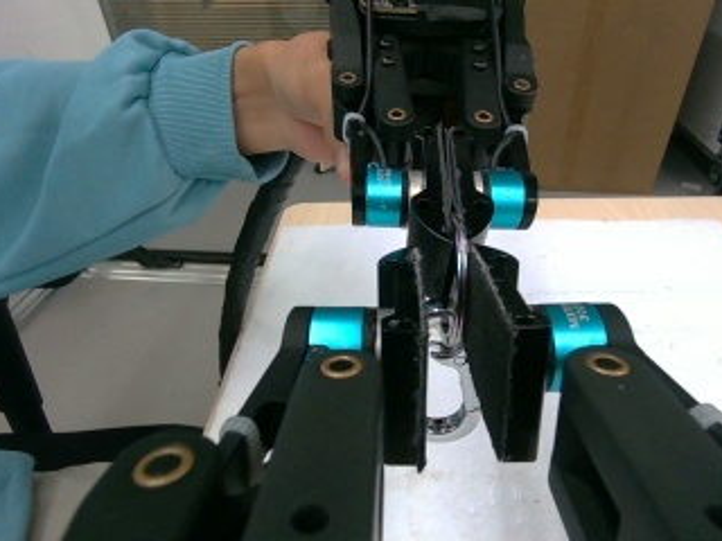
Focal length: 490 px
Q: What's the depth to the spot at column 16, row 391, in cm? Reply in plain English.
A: The spot at column 16, row 391 is at a depth of 60.3 cm.
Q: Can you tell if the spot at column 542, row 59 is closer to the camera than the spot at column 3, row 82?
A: No.
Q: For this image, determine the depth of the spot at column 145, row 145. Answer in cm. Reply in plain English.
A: Measured from the camera, the spot at column 145, row 145 is 29.5 cm away.
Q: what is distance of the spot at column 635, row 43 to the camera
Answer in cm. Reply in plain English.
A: The depth of the spot at column 635, row 43 is 171.5 cm.
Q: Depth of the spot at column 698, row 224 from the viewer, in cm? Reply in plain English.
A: The z-distance from the camera to the spot at column 698, row 224 is 54.2 cm.
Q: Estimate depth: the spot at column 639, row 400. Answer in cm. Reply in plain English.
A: The distance from the camera to the spot at column 639, row 400 comes out to 5.9 cm.
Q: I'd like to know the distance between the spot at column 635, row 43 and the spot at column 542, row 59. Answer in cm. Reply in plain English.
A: From the spot at column 635, row 43 to the spot at column 542, row 59 it is 33.5 cm.
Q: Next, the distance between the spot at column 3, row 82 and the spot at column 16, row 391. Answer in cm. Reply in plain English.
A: The distance of the spot at column 3, row 82 from the spot at column 16, row 391 is about 44.7 cm.
